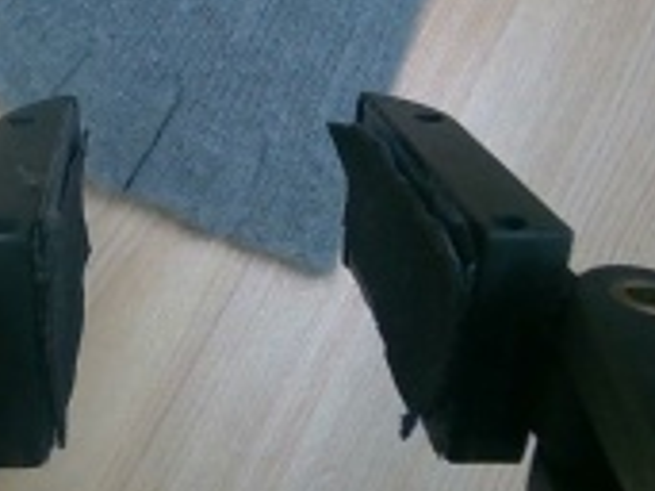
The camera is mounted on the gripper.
Operator: Estimate the camera's range to point 591,393.
Robot: 76 millimeters
Operator: Could you check which is nearer to the camera, point 239,331 or point 641,113?
Robot: point 239,331
Operator: am i right that point 572,170 is further from camera than point 423,358
True or false?
Robot: true
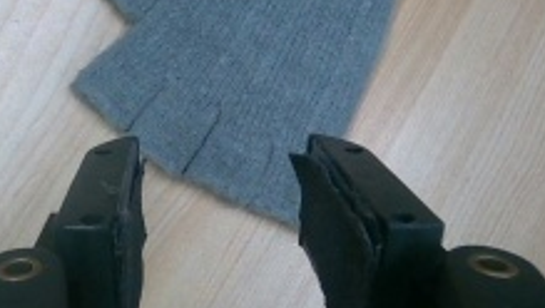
Operator: Estimate the camera's range to point 503,43.
Robot: 234 millimeters
Operator: Could you check which is nearer to the camera, point 302,117 or point 451,38?
Robot: point 302,117
Operator: am i right that point 118,217 is further from camera than point 409,103
True or false?
Robot: false
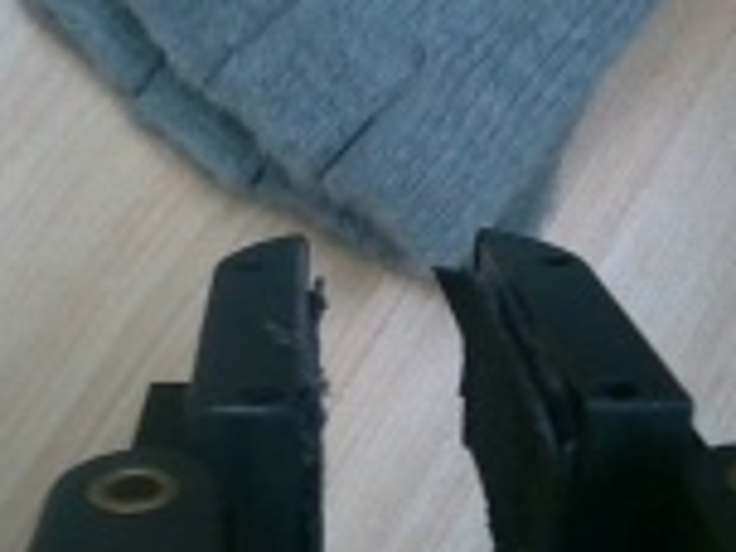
Operator: Estimate the camera's range to point 617,462.
Robot: 81 millimeters
Operator: Could you check which is nearer to the camera, point 326,234 or point 690,462?
Robot: point 690,462
Operator: am i right that point 31,196 is further from camera than point 709,230
True or false?
Robot: false
